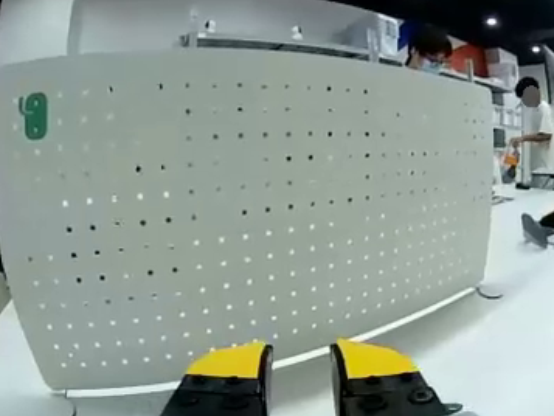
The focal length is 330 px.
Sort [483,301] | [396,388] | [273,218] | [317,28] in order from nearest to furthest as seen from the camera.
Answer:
[396,388]
[273,218]
[483,301]
[317,28]

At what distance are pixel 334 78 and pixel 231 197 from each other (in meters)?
0.18

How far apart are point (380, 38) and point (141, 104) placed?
2.94 m

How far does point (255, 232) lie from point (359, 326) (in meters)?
0.21

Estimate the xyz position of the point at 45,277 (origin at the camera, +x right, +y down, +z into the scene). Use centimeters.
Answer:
(-23.6, 7.3, 26.9)

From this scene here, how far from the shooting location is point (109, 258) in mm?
292

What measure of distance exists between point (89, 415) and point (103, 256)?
0.19 metres

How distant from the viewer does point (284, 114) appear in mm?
334

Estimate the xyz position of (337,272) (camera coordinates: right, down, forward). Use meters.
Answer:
(0.073, 0.079, 0.391)

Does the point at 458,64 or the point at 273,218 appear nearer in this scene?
the point at 273,218

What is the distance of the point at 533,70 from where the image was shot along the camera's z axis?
4.10 metres

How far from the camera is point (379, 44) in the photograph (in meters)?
2.61

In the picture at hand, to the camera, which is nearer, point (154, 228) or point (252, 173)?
point (154, 228)

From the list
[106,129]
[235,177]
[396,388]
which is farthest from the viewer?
[235,177]

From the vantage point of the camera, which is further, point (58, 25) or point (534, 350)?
point (58, 25)

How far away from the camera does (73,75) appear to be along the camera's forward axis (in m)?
0.25

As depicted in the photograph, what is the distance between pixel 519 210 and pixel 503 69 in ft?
13.57

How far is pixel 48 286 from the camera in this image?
271 mm

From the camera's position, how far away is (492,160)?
487 millimetres

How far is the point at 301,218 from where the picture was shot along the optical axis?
0.36 metres

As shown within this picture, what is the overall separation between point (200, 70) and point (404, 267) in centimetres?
36.3

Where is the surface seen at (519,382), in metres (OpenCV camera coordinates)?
(0.278, 0.212, 0.266)

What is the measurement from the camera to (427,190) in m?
0.43
